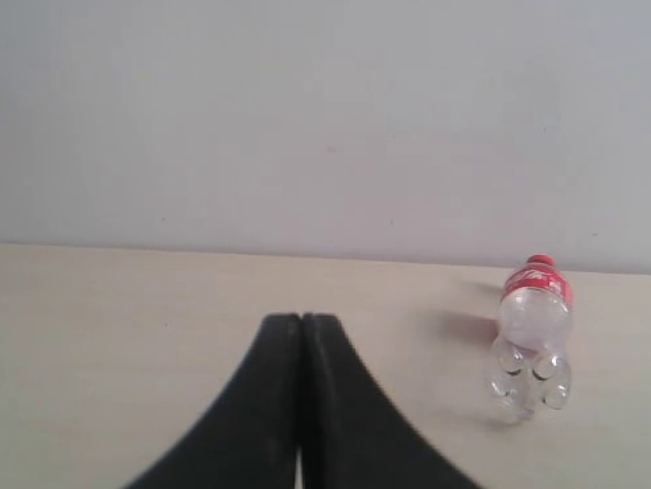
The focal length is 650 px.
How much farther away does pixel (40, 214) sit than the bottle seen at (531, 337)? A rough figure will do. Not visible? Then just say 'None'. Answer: Approx. 19 cm
